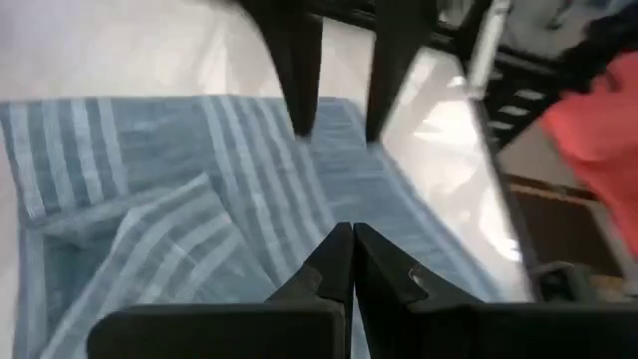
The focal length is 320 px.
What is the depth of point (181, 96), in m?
0.344
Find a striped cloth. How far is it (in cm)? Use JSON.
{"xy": [116, 223], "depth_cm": 23.1}
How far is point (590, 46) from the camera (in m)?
0.561
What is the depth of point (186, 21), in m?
0.418
